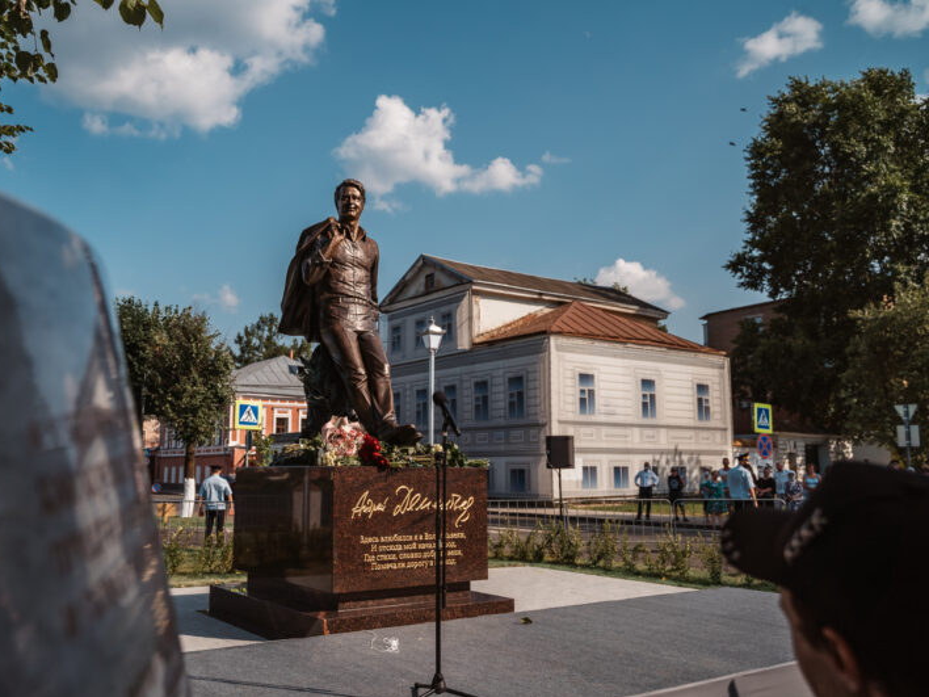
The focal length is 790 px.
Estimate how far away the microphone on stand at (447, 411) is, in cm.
556.6
